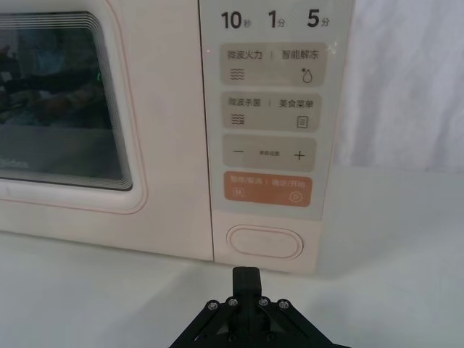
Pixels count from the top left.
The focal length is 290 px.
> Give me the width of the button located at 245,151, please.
21 mm
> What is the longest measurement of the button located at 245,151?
58 mm
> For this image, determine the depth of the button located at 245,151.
185 mm
